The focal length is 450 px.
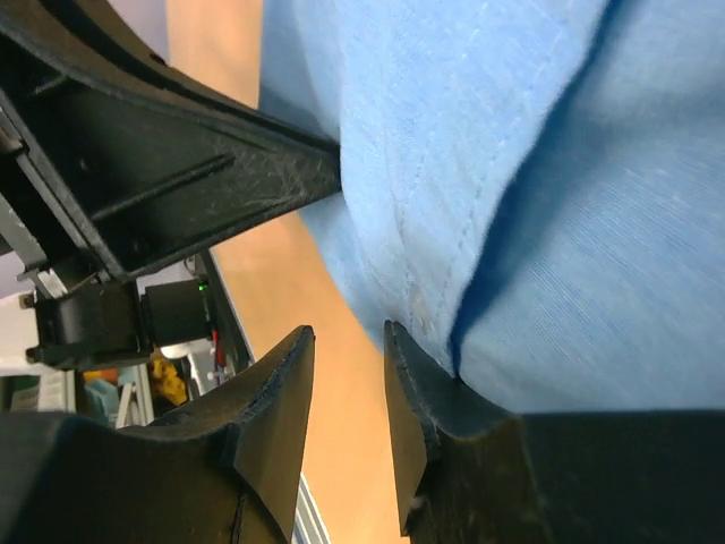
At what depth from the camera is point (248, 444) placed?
6.8 centimetres

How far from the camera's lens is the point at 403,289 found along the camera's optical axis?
0.410 feet

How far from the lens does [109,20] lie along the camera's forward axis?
0.440 feet

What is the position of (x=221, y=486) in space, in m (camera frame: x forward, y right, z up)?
(0.057, -0.018, -0.027)

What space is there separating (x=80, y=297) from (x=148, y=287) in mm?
58

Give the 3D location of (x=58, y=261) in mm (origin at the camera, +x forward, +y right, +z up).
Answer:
(147, -101, 5)

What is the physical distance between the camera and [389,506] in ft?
0.594

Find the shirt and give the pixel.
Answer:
(544, 170)

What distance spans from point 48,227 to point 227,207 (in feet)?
0.193

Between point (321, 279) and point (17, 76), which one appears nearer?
point (17, 76)

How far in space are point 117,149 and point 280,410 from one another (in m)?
0.100

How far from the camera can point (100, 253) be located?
146 millimetres

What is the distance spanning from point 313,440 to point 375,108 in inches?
7.84

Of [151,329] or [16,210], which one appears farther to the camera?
[151,329]

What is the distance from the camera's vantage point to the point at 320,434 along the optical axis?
245mm

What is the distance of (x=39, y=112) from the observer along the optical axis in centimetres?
13.0

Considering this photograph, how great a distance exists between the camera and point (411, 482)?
0.078 metres

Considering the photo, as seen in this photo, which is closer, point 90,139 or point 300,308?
point 90,139
